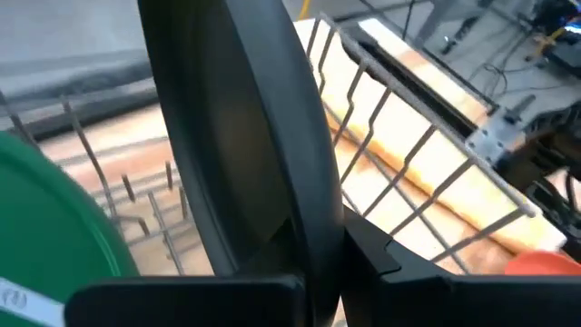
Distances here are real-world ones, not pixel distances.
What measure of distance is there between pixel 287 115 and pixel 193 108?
138 millimetres

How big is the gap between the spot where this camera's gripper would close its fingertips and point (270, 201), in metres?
0.042

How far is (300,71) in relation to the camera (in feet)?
0.226

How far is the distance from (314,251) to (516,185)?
48.7 cm

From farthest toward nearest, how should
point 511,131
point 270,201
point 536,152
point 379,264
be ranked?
point 511,131
point 536,152
point 270,201
point 379,264

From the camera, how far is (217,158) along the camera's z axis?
0.185 meters

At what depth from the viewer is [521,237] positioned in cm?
38.4

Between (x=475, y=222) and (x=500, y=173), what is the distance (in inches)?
4.09

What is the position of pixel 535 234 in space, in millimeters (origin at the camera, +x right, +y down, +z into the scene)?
(319, 90, 383)

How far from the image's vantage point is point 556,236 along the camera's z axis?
38.1 centimetres

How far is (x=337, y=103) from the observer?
0.421 meters

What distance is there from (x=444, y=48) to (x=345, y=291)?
2828 mm

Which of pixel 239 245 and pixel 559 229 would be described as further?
pixel 559 229

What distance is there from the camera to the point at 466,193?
40.4 centimetres

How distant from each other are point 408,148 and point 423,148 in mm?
28

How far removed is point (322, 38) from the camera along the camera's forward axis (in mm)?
492

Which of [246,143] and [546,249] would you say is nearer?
[246,143]

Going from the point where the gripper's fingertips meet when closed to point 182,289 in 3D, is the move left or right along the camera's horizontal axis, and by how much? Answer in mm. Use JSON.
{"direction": "left", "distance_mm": 23}

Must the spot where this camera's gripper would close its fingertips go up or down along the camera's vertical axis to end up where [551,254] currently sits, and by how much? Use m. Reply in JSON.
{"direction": "down", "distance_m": 0.095}

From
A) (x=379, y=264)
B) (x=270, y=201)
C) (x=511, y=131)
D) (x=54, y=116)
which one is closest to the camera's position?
(x=379, y=264)

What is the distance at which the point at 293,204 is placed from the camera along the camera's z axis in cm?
6.6

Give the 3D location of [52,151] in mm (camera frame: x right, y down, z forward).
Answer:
(-246, -15, 297)

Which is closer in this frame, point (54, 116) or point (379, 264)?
point (379, 264)

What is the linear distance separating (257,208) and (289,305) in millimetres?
125

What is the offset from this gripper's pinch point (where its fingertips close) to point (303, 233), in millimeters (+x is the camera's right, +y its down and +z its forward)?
(-8, -4, -43)

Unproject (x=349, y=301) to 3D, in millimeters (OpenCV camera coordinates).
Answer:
(14, 34, 75)

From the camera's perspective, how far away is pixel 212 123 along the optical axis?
178 millimetres
